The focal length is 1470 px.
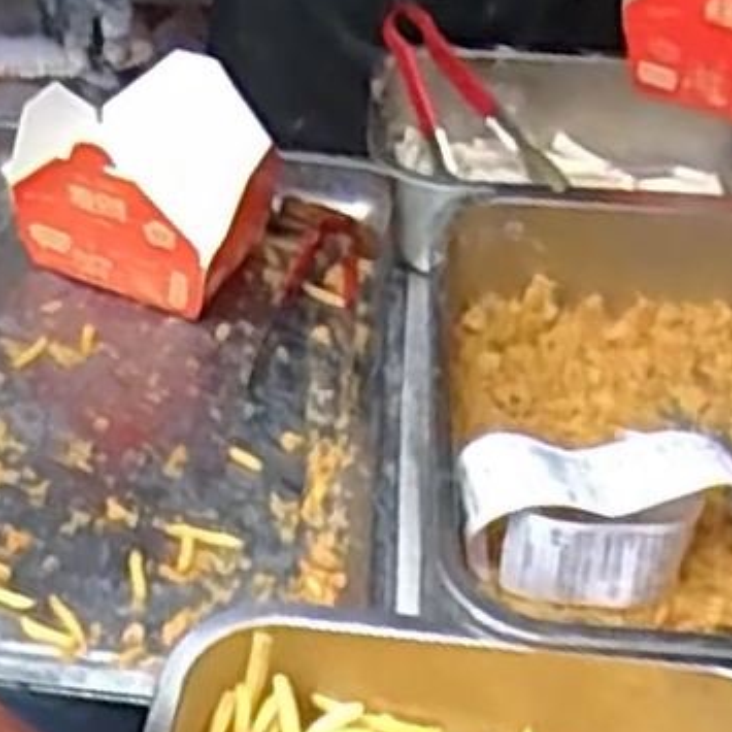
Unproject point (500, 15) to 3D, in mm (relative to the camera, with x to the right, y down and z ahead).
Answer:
(114, -300, 1242)

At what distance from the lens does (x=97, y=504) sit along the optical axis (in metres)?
0.988

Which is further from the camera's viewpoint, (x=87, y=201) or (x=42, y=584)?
(x=87, y=201)

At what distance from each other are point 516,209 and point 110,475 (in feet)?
1.116

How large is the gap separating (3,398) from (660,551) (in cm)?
49.3

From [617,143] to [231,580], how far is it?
1.716 ft

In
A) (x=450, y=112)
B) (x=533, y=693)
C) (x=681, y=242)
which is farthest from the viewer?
(x=450, y=112)

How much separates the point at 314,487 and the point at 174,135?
1.240 feet

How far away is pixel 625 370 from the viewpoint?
1038 mm

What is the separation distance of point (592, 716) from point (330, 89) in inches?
28.61

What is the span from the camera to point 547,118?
4.063 feet

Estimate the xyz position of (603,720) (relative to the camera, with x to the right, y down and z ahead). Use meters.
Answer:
(0.116, 0.174, 0.753)

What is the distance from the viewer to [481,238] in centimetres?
104.2

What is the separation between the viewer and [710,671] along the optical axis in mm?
724

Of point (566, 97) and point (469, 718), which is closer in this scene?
point (469, 718)

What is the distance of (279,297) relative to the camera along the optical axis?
1193mm

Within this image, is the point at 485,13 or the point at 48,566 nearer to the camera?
the point at 48,566

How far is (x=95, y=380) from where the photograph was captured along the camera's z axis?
1.094 meters

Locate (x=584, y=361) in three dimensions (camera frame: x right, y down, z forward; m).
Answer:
(0.151, -0.004, 1.032)

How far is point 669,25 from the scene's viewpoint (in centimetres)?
109.0

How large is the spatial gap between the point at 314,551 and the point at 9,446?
23.2cm

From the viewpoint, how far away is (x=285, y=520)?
0.992 metres

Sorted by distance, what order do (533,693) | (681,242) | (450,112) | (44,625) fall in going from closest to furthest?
(533,693), (44,625), (681,242), (450,112)
